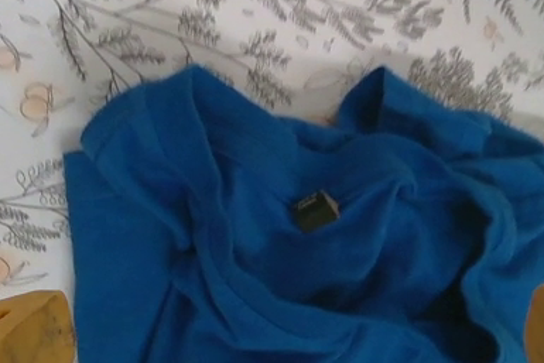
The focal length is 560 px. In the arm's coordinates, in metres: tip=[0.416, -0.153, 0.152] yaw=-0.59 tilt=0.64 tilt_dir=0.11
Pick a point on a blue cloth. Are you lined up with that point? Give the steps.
Blue cloth: at (235, 328)
Where the gripper would land, going straight down: (139, 199)
Gap right in the picture: about 0.032 m
Gap up in the picture: about -0.051 m
Picture right, in the arm's axes = (cos(yaw), sin(yaw)) = (cos(-0.59), sin(-0.59)) = (0.831, -0.556)
Picture up, in the arm's axes = (-sin(yaw), cos(yaw)) = (0.556, 0.831)
Move = gap right * picture right + gap up * picture up = 0.032 * (0.831, -0.556) + (-0.051) * (0.556, 0.831) = (-0.002, -0.060) m
Target = tip + move = (0.416, -0.153) + (-0.002, -0.060) = (0.414, -0.213) m
Length of the move = sqrt((-0.002)^2 + (-0.060)^2) = 0.060 m
Lined up (within 0.02 m)? 0.060 >= 0.02, so no
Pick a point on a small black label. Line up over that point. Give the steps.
Small black label: at (317, 211)
Where the gripper would land, going straight down: (139, 199)
Gap right in the picture: about 0.063 m
Gap up in the picture: about -0.010 m
Picture right, in the arm's axes = (cos(yaw), sin(yaw)) = (cos(-0.59), sin(-0.59)) = (0.831, -0.556)
Picture up, in the arm's axes = (-sin(yaw), cos(yaw)) = (0.556, 0.831)
Move = gap right * picture right + gap up * picture up = 0.063 * (0.831, -0.556) + (-0.010) * (0.556, 0.831) = (0.047, -0.043) m
Target = tip + move = (0.416, -0.153) + (0.047, -0.043) = (0.463, -0.196) m
Length of the move = sqrt(0.047^2 + (-0.043)^2) = 0.064 m
Lined up before the move (within 0.02 m)? 0.064 >= 0.02, so no
